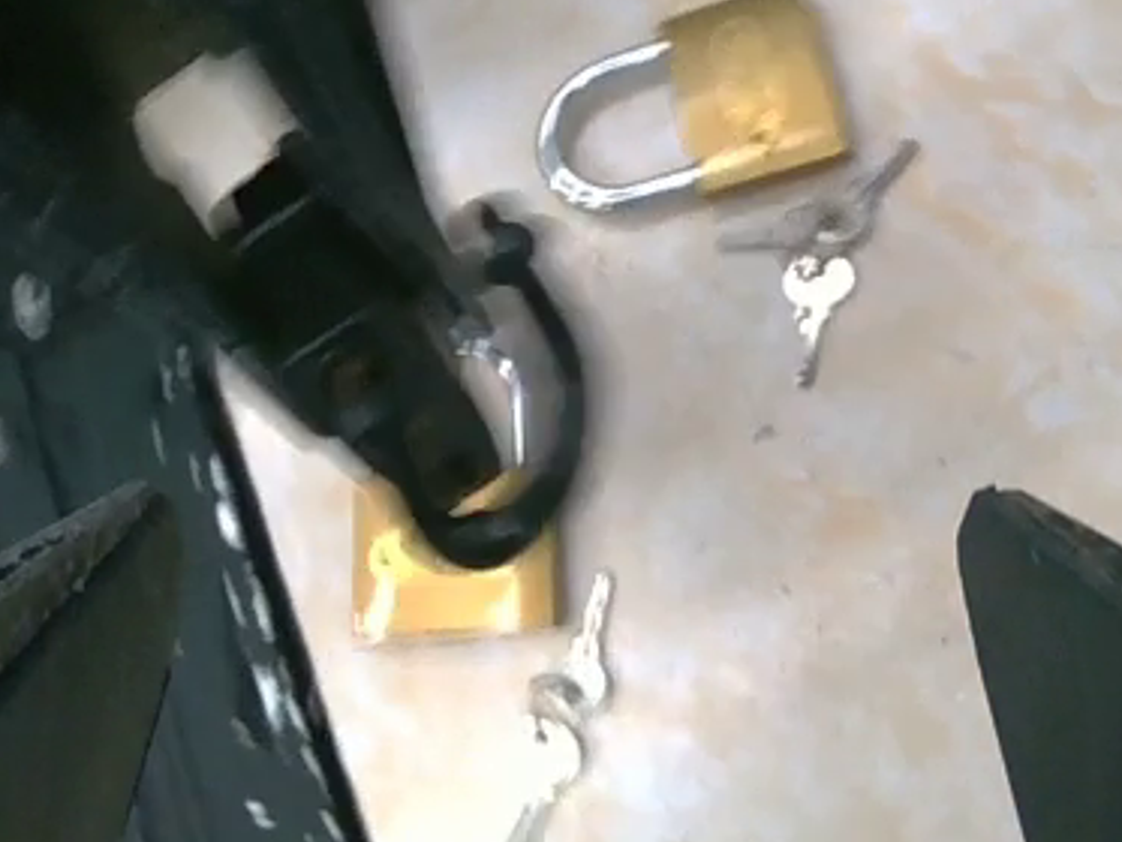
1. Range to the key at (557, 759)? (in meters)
0.393 meters
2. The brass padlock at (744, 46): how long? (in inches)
4.1 inches
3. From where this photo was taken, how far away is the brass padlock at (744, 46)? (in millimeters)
432 millimeters
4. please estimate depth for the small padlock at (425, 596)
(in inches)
16.0 inches
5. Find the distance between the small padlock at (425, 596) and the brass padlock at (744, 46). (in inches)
8.1 inches
